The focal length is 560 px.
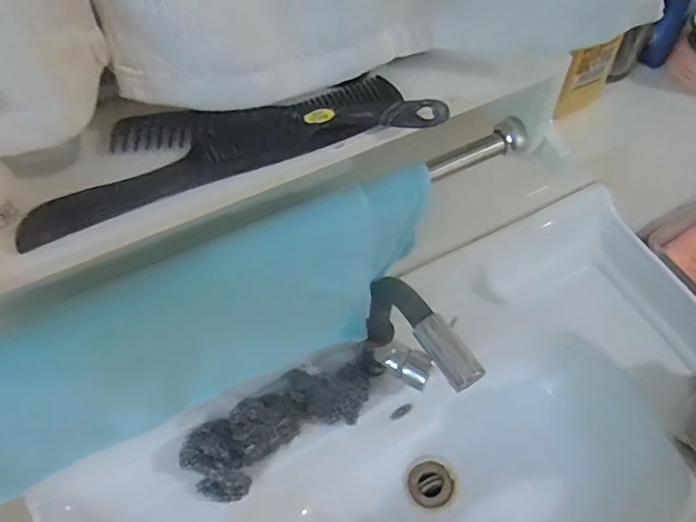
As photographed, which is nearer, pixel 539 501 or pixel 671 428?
pixel 671 428

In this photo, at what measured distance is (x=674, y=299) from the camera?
0.685 metres

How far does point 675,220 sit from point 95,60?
40.89 inches

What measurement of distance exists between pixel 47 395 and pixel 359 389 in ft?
1.135

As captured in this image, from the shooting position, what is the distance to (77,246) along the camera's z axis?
0.435 meters

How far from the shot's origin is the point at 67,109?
0.279 meters

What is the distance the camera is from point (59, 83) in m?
0.271

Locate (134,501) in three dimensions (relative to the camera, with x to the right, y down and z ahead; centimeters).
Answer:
(-22.5, 25.9, 60.7)

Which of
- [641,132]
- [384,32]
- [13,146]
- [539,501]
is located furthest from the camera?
[641,132]

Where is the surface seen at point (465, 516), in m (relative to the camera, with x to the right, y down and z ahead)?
(0.153, 0.332, 0.687)

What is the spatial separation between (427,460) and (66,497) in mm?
427

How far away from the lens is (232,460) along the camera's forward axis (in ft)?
2.012

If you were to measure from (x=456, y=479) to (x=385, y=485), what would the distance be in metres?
0.098

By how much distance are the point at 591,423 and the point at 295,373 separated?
0.379m

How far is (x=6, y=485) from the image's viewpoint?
0.414 meters

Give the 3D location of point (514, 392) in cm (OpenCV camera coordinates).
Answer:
(22.8, 17.8, 72.3)

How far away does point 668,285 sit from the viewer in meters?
0.692

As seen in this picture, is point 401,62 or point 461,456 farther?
point 461,456

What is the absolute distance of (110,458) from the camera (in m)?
0.615

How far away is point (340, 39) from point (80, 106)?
0.460ft

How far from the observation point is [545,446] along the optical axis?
0.693 metres

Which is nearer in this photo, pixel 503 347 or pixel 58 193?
pixel 58 193

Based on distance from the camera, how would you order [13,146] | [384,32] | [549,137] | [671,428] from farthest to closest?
[671,428] → [549,137] → [384,32] → [13,146]
